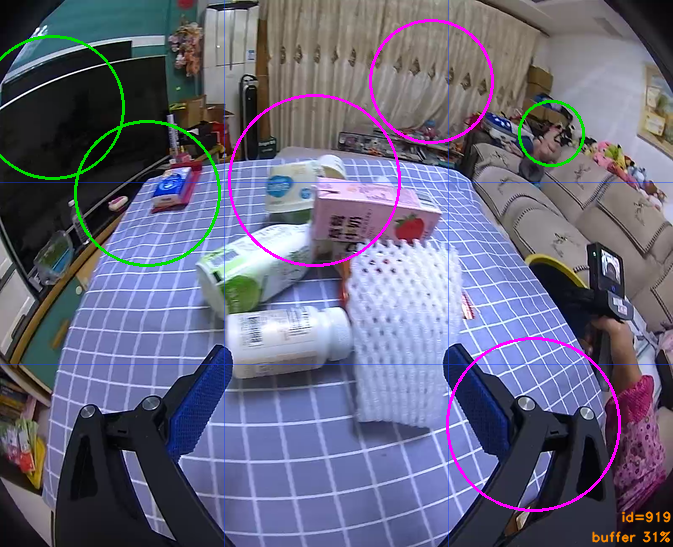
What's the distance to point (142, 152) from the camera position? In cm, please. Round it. 122 centimeters.
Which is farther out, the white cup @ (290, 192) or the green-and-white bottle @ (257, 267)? The white cup.
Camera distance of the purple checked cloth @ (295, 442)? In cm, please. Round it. 15 centimeters.
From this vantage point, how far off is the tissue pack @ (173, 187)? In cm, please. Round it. 34 centimeters.
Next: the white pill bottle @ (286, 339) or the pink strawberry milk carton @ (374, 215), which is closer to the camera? The white pill bottle.
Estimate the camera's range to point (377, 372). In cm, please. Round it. 16 centimeters.
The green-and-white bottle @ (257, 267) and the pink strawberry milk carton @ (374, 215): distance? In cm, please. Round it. 11 centimeters.
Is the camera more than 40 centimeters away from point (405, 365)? No.
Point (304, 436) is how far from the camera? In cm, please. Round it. 15 centimeters.
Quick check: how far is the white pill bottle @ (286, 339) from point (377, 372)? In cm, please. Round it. 6 centimeters.
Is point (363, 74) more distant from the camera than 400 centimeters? No.
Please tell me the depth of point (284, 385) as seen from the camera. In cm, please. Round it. 18 centimeters.
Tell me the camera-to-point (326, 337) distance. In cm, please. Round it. 17 centimeters.
